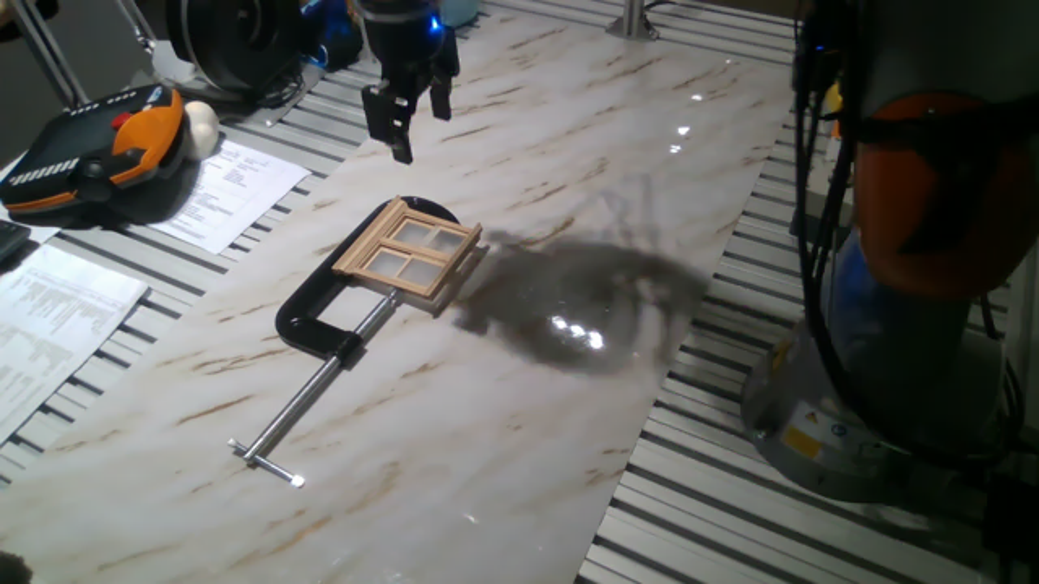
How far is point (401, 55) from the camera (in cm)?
71.2
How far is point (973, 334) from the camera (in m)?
0.660
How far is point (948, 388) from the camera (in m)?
0.671
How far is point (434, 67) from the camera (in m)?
0.767
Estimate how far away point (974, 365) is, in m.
0.677
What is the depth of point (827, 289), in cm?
70.0
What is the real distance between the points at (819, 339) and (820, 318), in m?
0.020
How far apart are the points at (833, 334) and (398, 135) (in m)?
0.469
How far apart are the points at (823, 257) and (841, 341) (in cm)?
8.9
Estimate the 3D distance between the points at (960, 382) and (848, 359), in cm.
10.2
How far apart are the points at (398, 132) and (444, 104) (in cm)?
9.2
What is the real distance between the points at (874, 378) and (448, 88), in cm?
52.3
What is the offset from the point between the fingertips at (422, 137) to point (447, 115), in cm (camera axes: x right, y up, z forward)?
2.6, 2.7, 1.3
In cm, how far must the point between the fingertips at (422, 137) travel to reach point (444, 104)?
4.4
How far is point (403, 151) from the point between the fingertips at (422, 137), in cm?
5.0
